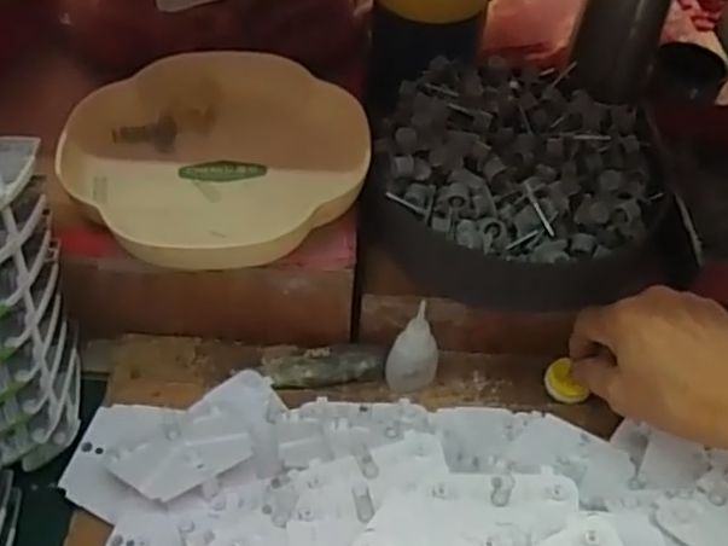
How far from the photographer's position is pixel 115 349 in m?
0.545

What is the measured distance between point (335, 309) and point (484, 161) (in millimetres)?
147

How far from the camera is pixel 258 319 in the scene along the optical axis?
53.0 centimetres

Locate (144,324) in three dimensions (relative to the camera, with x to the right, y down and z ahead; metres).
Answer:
(-0.155, 0.036, 0.531)

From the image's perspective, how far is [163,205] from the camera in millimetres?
505

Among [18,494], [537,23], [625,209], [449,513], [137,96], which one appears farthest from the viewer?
[537,23]

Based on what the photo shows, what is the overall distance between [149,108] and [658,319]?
38.0 cm

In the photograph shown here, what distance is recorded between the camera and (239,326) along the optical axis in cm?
53.7

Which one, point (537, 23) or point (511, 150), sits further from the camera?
point (537, 23)

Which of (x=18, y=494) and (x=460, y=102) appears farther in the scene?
(x=460, y=102)

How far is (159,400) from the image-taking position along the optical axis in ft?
1.672

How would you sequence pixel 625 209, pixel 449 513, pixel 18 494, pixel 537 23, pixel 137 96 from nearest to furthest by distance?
pixel 449 513, pixel 18 494, pixel 625 209, pixel 137 96, pixel 537 23

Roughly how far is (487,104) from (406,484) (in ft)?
0.970

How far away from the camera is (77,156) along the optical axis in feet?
1.717

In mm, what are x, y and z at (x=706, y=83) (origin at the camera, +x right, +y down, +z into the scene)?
(282, -155, 621)

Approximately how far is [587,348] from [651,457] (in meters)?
0.078

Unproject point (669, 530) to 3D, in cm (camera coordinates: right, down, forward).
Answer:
(16.0, 13.5, 39.4)

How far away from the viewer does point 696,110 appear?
60.9cm

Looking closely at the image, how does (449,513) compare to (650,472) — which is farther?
(650,472)

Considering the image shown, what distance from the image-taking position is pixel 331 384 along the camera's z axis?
0.529 meters

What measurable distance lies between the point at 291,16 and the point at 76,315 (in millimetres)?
283

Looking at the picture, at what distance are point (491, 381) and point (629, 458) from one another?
11.0 cm

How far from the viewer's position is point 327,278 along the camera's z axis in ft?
1.618
